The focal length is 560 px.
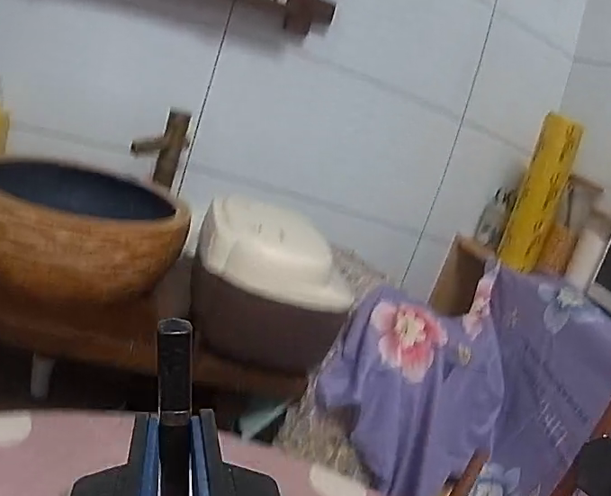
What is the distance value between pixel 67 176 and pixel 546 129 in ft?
3.379

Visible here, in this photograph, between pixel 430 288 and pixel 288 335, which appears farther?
pixel 430 288

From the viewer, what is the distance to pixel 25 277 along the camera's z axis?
69.5cm

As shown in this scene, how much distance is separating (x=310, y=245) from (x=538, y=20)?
3.186ft

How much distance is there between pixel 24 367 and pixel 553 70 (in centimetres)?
145.7

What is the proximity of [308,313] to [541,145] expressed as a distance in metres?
0.751

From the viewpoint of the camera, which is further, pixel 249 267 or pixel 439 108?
pixel 439 108

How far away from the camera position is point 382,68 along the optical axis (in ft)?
3.903

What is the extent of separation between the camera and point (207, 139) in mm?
1125

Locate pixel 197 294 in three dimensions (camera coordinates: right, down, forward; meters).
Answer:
(-0.153, 0.066, 0.773)

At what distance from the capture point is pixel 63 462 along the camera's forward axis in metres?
0.454

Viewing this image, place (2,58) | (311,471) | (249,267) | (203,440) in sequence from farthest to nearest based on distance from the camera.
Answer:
(2,58), (249,267), (311,471), (203,440)

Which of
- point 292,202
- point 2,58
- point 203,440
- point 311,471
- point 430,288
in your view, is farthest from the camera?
point 430,288

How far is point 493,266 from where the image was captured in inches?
47.61

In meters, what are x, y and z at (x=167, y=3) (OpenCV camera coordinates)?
(-0.253, -0.497, 1.010)

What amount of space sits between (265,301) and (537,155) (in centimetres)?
78.5

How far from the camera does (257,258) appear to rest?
0.719 m

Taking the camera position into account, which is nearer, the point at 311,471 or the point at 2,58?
the point at 311,471

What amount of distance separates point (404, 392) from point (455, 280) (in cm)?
59.5

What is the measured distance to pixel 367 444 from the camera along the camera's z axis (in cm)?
82.3

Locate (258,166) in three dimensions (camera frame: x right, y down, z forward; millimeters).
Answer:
(-97, -174, 1179)

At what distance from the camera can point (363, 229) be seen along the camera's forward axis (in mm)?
1305

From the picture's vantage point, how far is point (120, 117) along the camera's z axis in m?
1.055
